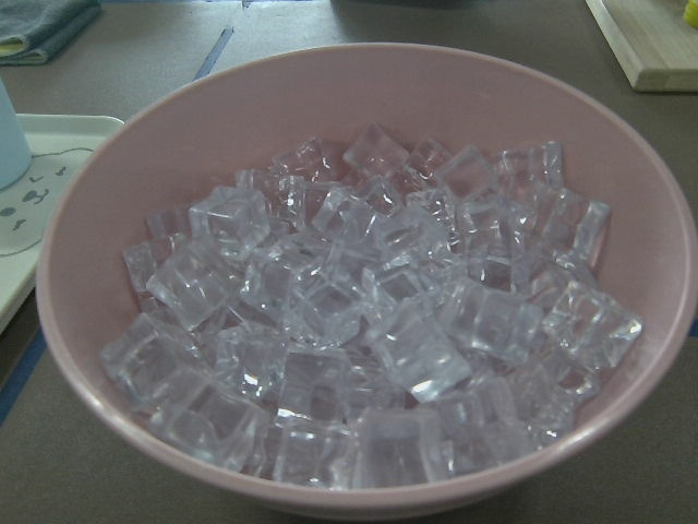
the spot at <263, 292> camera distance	19.0cm
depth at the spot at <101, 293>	17.5cm
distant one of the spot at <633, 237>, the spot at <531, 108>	the spot at <531, 108>
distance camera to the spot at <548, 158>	20.9cm
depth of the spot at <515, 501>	19.0cm
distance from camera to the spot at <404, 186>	24.0cm
